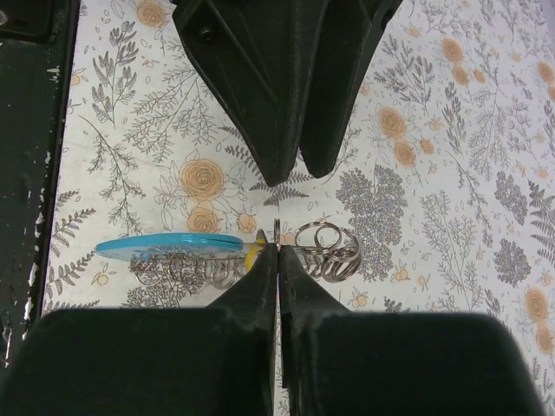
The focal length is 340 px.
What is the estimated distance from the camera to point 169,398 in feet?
0.10

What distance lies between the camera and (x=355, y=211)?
0.35 m

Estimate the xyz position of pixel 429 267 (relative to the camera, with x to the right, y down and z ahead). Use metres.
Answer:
(0.163, 0.061, 0.370)

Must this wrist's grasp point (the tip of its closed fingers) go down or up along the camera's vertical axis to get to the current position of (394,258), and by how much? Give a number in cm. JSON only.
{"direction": "down", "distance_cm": 3.1}

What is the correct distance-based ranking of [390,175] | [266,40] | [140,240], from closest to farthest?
[266,40]
[140,240]
[390,175]

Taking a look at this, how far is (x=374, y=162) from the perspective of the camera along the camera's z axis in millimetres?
378

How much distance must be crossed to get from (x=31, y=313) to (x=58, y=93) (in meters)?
0.18

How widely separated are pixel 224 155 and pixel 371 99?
0.20m

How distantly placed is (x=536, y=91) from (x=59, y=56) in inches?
25.06

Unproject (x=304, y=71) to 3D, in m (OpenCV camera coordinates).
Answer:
(0.009, -0.054, 0.131)

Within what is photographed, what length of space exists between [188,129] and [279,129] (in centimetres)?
19.7

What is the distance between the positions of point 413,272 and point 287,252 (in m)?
0.27

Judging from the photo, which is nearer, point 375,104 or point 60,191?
point 60,191

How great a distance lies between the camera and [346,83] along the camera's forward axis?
158mm

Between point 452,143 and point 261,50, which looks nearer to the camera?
point 261,50

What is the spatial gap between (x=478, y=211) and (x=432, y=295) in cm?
13.3

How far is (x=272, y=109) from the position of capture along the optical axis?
0.14 metres

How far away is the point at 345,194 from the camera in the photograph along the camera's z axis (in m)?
0.35

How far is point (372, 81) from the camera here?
408 millimetres

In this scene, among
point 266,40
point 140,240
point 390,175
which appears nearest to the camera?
point 266,40

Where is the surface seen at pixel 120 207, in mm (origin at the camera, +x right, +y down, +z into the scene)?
(-131, -4, 277)

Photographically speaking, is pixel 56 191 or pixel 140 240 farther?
pixel 56 191

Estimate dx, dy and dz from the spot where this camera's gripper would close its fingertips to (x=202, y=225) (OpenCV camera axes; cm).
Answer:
(-6.7, -0.6, 14.7)

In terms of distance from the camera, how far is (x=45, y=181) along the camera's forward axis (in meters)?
0.26

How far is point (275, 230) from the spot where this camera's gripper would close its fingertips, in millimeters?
162

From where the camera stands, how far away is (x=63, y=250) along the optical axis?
10.06 inches

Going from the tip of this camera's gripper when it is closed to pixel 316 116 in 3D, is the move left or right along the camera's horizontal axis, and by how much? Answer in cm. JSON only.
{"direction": "right", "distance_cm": 1.9}
